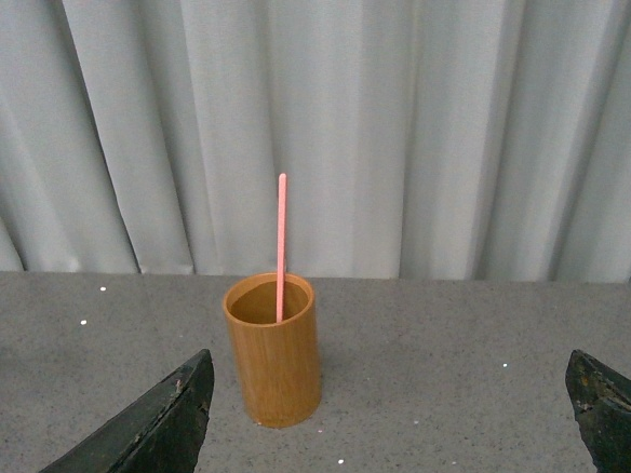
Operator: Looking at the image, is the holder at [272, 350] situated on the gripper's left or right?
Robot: Relative to my fingers, the holder is on my left.
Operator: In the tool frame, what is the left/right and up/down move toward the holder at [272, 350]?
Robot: To center the holder at [272, 350] on the tool axis, the gripper moves 71 millimeters to the left and 176 millimeters down.
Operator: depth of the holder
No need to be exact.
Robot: The holder lies at roughly 364 millimeters from the camera.
